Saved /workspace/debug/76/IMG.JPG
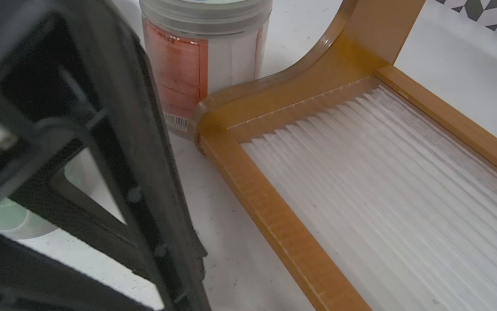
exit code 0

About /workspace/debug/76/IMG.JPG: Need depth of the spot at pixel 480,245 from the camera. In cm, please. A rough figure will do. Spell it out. Twenty-two centimetres.
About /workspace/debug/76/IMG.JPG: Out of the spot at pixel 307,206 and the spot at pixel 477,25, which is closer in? The spot at pixel 307,206.
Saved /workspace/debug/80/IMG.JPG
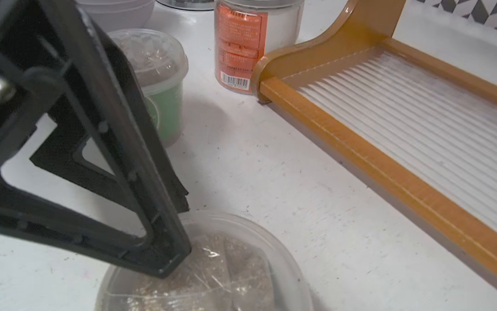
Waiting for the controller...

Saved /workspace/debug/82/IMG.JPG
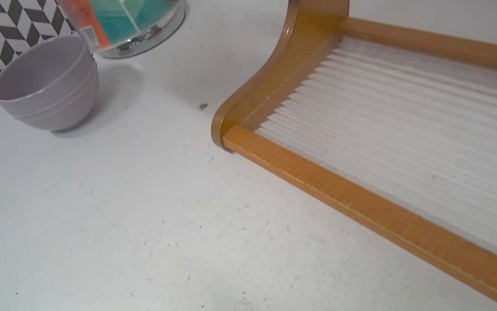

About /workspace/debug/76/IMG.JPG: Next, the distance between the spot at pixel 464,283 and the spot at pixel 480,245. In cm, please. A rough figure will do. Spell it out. Three centimetres.
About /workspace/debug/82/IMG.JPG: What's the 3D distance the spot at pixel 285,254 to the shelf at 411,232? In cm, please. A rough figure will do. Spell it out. Seven centimetres.
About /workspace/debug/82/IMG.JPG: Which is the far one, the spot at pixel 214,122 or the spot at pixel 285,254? The spot at pixel 214,122.
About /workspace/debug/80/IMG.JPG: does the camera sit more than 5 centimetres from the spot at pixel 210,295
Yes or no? Yes.
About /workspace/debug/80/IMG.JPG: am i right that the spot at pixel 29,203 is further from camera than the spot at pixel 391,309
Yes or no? No.
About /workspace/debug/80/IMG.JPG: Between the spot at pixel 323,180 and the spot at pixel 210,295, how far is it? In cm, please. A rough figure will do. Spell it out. Sixteen centimetres.
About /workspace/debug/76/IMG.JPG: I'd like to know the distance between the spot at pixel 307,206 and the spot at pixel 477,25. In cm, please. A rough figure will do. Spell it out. Thirty-nine centimetres.
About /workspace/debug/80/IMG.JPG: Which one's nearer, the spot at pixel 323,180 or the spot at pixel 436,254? The spot at pixel 436,254.
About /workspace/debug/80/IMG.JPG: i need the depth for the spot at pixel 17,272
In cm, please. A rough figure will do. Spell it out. Fifteen centimetres.
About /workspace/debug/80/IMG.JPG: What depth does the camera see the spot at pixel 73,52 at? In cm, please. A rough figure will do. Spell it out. Eight centimetres.
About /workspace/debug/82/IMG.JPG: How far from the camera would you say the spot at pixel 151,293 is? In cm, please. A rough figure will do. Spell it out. Twenty-one centimetres.
